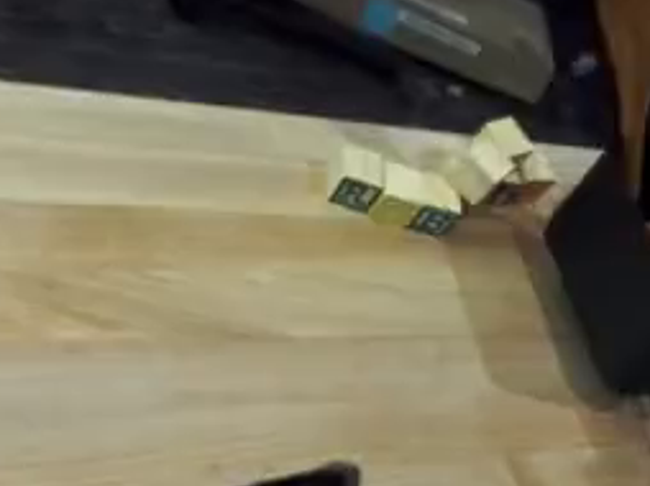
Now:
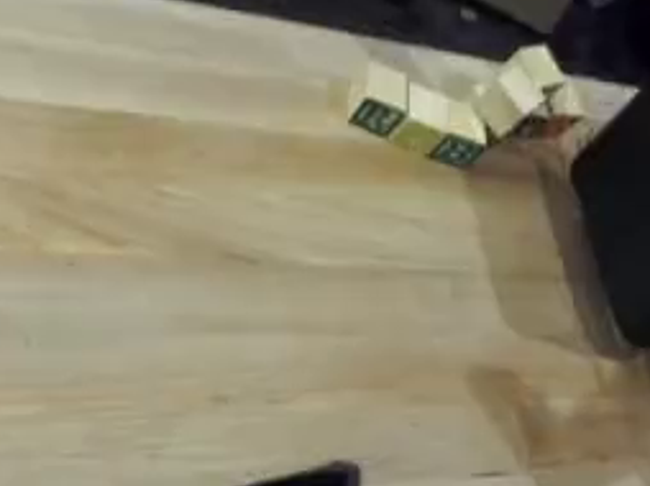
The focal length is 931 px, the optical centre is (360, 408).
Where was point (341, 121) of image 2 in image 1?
[322, 200]
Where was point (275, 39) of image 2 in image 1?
[256, 129]
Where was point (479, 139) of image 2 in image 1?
[455, 208]
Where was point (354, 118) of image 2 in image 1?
[334, 197]
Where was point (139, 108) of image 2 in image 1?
[130, 201]
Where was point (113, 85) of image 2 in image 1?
[105, 181]
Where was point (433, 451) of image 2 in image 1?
out of view
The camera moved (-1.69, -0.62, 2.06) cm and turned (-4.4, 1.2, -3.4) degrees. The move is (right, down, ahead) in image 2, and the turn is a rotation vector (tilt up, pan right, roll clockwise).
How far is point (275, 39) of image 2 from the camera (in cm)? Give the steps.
Same point in image 1: (256, 129)
Lens distortion: small
With the camera's turn undone = (256, 129) rotated by (4.4, -1.2, 3.4) degrees = (253, 42)
Shift in x = 253 − 275 = -22 px
Pixels from centre = 253 − 360 = -107 px
Depth = (focal length × move right − pixels from centre × move ahead) ÷ shift = (931 × (-1.69) − (-107) × 2.06) ÷ (-22) = (-1573.39 − (-220.42)) ÷ (-22) = -1352.97 ÷ (-22) = 61.5 cm
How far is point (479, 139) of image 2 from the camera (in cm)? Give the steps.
Same point in image 1: (455, 208)
Lens distortion: small
With the camera's turn undone = (455, 208) rotated by (4.4, -1.2, 3.4) degrees = (451, 138)
Shift in x = 451 − 479 = -28 px
Pixels from centre = 451 − 360 = 91 px
Depth = (focal length × move right − pixels from centre × move ahead) ÷ shift = (931 × (-1.69) − 91 × 2.06) ÷ (-28) = (-1573.39 − 187.46) ÷ (-28) = -1760.85 ÷ (-28) = 62.9 cm
